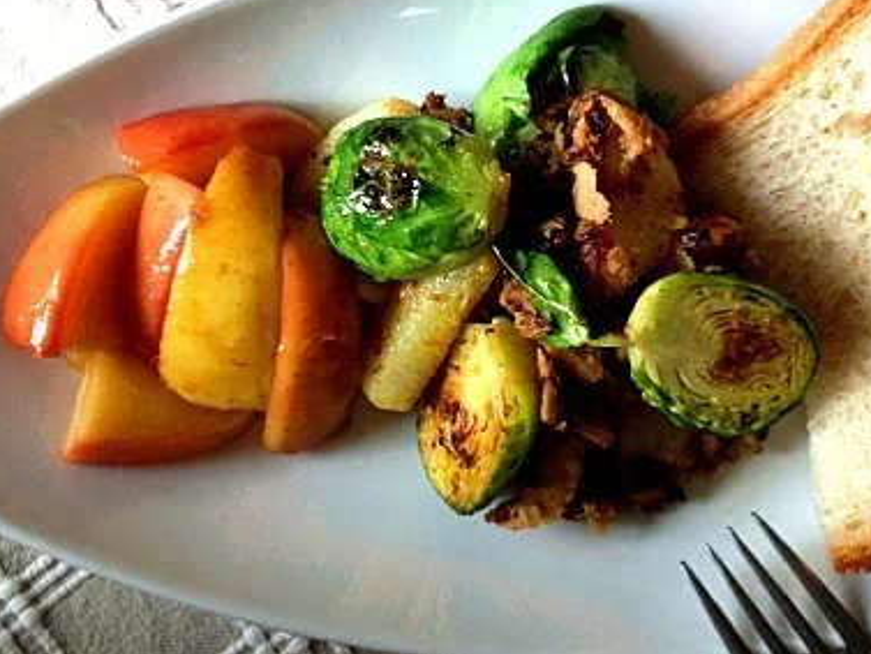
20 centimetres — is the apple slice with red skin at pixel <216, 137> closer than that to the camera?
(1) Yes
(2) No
2
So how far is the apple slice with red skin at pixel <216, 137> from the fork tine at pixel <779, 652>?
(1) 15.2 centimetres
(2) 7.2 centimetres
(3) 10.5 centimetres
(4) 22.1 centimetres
1
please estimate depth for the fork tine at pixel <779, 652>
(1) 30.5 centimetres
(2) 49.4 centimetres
2
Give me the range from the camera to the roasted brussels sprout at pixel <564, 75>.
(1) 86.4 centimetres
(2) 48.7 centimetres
2
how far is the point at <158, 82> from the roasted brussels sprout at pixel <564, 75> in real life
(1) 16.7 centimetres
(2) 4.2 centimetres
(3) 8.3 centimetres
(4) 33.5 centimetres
3
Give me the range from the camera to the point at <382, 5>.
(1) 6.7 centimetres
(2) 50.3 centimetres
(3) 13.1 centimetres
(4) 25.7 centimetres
2
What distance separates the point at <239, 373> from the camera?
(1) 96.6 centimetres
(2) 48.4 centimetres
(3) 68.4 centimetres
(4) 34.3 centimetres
2
